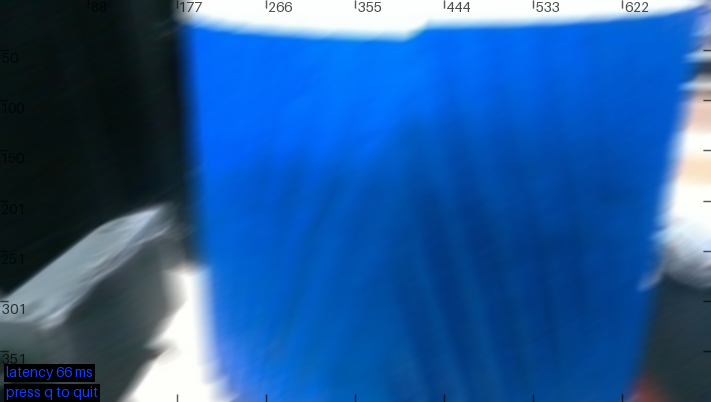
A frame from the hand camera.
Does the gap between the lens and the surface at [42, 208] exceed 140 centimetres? no
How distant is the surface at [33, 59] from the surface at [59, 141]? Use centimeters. 18 centimetres
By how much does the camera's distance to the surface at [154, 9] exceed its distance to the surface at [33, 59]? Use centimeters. 16 centimetres
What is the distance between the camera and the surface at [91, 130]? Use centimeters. 114 centimetres
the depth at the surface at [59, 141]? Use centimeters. 106 centimetres
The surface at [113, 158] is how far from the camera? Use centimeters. 120 centimetres
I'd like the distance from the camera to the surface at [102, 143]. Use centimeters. 117 centimetres
